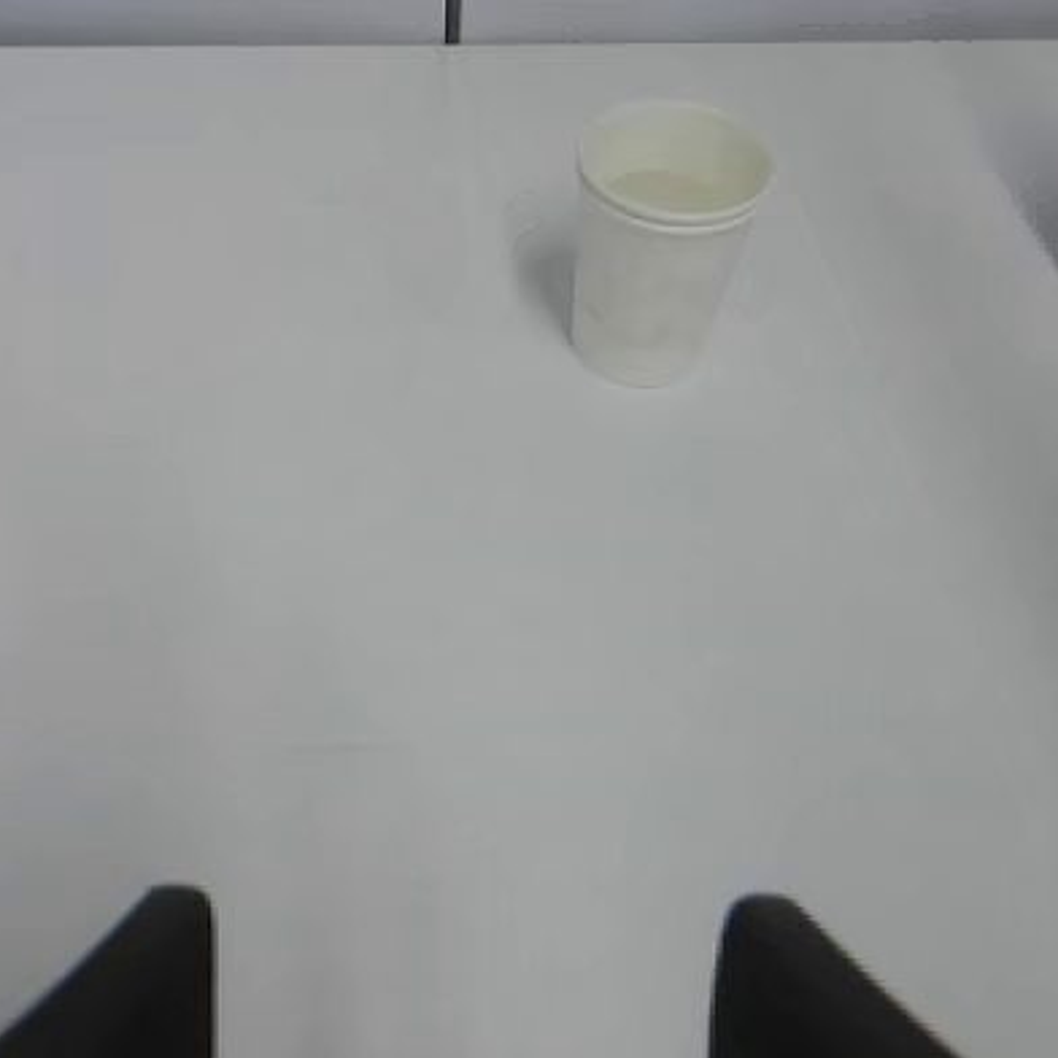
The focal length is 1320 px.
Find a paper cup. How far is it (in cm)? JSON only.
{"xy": [673, 174], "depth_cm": 50.4}
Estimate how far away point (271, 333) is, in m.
0.528
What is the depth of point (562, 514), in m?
0.474
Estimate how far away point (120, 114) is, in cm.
62.2
